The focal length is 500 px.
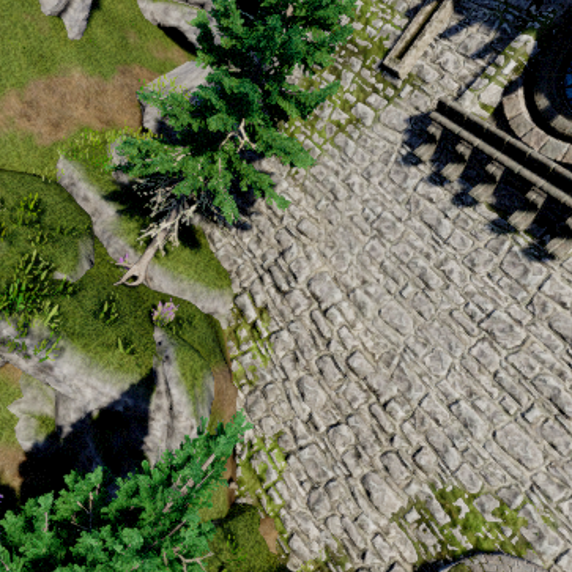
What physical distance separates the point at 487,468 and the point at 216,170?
8.53 metres

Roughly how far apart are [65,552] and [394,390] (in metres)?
8.02

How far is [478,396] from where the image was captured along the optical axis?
11316 millimetres

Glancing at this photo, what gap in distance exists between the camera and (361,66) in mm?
13778

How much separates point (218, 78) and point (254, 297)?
639 cm

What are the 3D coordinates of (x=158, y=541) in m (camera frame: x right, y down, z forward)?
(-1.44, 2.80, 5.61)

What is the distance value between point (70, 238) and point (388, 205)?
8224 mm

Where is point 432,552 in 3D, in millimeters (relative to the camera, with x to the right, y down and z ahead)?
(2995, 5600, 11644)

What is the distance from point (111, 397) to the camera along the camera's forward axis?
34.5ft

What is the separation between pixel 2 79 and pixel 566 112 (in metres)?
15.4

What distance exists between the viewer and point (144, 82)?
59.6 ft

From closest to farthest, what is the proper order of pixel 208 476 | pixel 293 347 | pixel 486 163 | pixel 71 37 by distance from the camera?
pixel 208 476
pixel 486 163
pixel 293 347
pixel 71 37

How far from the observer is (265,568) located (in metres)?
12.5

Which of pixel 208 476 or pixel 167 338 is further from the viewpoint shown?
pixel 167 338

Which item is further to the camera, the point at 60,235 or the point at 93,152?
the point at 93,152

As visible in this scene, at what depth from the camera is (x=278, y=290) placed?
14.2m

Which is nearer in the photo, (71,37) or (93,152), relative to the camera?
(93,152)

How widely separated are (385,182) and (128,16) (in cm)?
1454

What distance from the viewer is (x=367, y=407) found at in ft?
41.2

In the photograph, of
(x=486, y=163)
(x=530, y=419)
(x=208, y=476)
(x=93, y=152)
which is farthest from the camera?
(x=93, y=152)

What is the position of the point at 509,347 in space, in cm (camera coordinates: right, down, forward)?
(441, 118, 1102)

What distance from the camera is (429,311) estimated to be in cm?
1210

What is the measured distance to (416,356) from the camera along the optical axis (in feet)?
40.0
